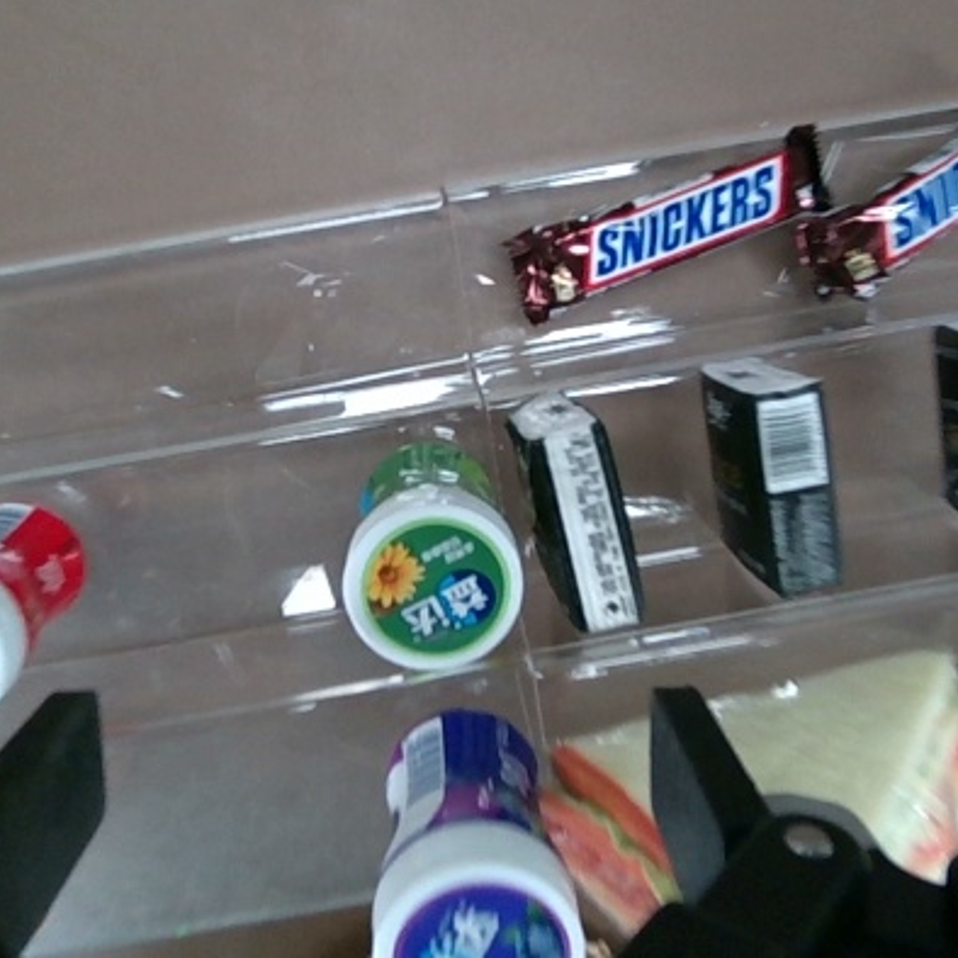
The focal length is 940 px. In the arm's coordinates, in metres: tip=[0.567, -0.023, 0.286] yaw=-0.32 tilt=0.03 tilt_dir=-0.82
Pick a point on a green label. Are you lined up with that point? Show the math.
Green label: at (434, 575)
Spot straight below the gripper: (403, 488)
Gap right in the image ≈ 0.008 m
Gap up in the image ≈ -0.026 m
Image right, in the arm's axes = (cos(yaw), sin(yaw)) = (cos(-0.32), sin(-0.32)) = (0.949, -0.315)
Image up, in the arm's axes = (-sin(yaw), cos(yaw)) = (0.315, 0.949)
Move = gap right × image right + gap up × image up = 0.008 × (0.949, -0.315) + (-0.026) × (0.315, 0.949) = (-0.001, -0.027) m
Target = tip + move = (0.567, -0.023) + (-0.001, -0.027) = (0.566, -0.050) m
Length of the move = √((-0.001)² + (-0.027)²) = 0.027 m
Lined up (within 0.02 m)? 0.027 ≥ 0.02, so no
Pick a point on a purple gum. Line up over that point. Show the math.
Purple gum: at (470, 874)
Spot straight below the gripper: (403, 488)
Gap right in the image ≈ 0.016 m
Gap up in the image ≈ -0.082 m
Image right, in the arm's axes = (cos(yaw), sin(yaw)) = (cos(-0.32), sin(-0.32)) = (0.949, -0.315)
Image up, in the arm's axes = (-sin(yaw), cos(yaw)) = (0.315, 0.949)
Move = gap right × image right + gap up × image up = 0.016 × (0.949, -0.315) + (-0.082) × (0.315, 0.949) = (-0.011, -0.083) m
Target = tip + move = (0.567, -0.023) + (-0.011, -0.083) = (0.556, -0.106) m
Length of the move = √((-0.011)² + (-0.083)²) = 0.084 m
Lined up before the move (within 0.02 m)? 0.084 ≥ 0.02, so no
